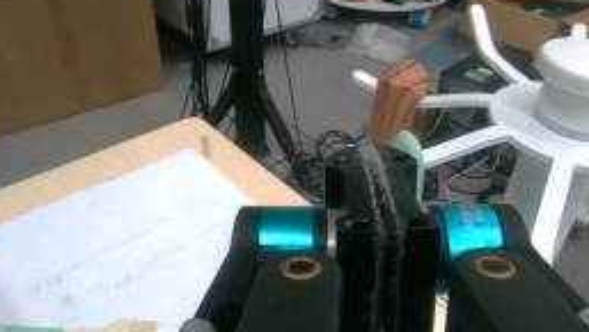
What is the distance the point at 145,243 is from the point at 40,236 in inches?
5.41

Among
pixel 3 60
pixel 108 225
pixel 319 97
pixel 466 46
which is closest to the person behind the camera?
pixel 108 225

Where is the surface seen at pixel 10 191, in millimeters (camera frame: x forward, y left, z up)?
(734, 410, -37)

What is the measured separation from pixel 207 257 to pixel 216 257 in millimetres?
11

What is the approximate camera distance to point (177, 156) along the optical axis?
2.588 feet

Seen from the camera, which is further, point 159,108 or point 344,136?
point 159,108

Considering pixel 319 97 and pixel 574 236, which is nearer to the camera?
pixel 574 236

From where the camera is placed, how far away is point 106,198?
714 mm

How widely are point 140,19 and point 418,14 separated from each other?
5.239 feet

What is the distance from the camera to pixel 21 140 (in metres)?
1.89

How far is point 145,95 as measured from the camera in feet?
7.24

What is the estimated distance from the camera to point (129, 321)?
550 millimetres

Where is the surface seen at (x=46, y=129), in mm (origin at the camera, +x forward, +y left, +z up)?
(1952, 951, 141)

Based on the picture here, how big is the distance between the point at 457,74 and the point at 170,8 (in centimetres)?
143.7

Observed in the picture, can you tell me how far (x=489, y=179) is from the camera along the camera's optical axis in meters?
1.77

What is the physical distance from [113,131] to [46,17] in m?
0.47

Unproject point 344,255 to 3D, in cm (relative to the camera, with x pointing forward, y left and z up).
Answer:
(8.1, -0.8, -1.5)

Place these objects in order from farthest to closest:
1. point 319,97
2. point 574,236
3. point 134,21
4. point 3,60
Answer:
point 319,97, point 134,21, point 3,60, point 574,236

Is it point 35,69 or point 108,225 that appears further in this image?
point 35,69

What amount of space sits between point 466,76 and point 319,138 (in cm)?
60.2

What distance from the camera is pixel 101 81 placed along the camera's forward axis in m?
2.06

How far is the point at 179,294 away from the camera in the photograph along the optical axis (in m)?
0.58

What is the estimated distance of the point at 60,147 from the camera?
186.4 cm
